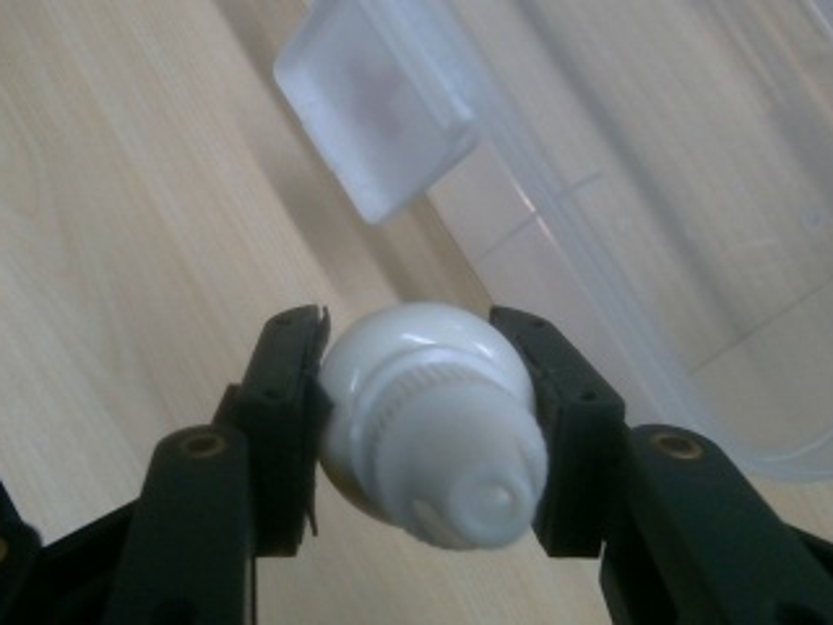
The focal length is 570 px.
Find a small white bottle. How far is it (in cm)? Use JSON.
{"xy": [433, 451], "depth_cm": 6.8}
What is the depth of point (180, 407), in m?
0.237
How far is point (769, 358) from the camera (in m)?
0.254
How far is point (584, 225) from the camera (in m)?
0.253
